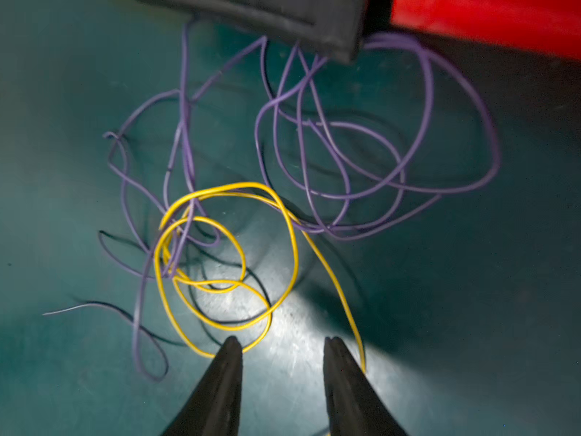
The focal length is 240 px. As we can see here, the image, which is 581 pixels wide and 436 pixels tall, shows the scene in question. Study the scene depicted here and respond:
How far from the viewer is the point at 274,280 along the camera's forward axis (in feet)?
0.43

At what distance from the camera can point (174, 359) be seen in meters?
0.15

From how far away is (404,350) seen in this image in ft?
0.38

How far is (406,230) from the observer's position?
114 mm

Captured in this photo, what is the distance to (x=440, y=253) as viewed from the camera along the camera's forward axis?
0.361 feet

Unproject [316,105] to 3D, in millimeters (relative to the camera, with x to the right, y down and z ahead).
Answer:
(13, -53, 124)

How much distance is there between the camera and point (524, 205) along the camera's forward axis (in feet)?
0.33

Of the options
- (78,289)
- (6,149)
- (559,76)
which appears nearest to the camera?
(559,76)

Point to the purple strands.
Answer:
(374, 151)

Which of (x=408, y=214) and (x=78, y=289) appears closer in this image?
(x=408, y=214)

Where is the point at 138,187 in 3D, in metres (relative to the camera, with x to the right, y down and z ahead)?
(-0.101, -0.019, 0.158)

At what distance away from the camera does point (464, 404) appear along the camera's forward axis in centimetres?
10.9

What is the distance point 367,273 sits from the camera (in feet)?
0.39

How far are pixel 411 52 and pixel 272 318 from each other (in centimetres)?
13.8

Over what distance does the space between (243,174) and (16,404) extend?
0.918 ft

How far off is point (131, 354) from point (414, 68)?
0.23 meters

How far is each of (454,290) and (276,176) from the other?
95 millimetres

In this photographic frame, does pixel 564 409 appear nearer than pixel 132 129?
Yes
